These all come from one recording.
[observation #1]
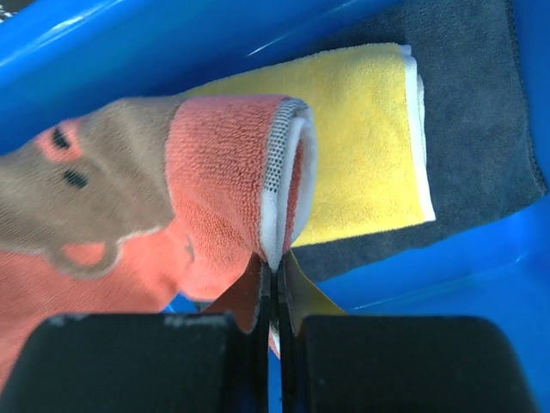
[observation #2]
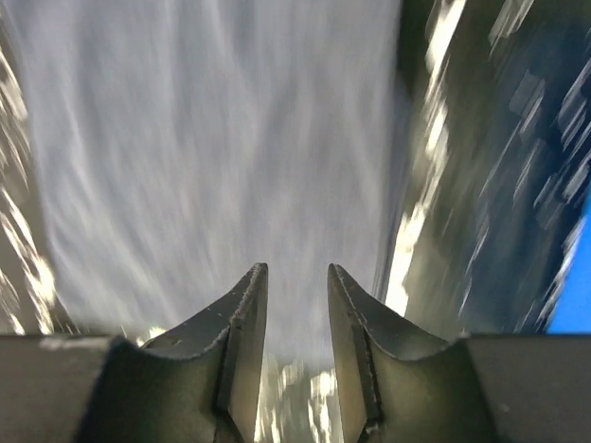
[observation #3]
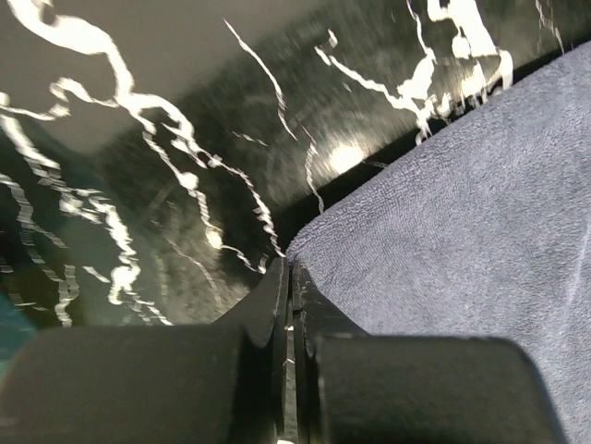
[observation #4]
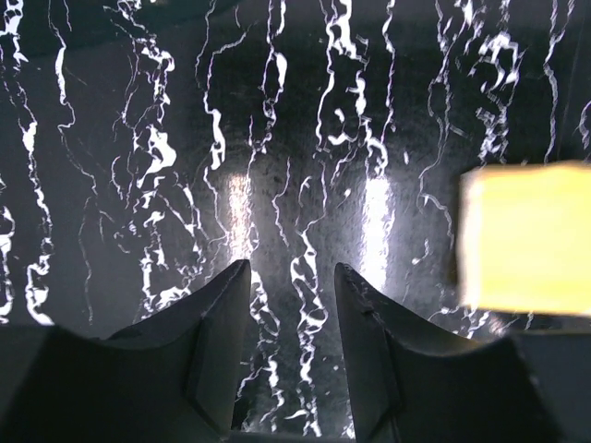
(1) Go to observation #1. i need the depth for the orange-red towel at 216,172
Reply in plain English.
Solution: Depth: 5.0 inches.
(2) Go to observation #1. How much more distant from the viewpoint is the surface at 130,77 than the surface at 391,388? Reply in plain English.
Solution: Estimated 6.5 inches.
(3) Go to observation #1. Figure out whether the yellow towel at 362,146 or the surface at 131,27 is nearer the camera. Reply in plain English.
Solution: The surface at 131,27 is closer to the camera.
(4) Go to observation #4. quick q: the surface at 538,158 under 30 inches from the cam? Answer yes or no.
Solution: yes
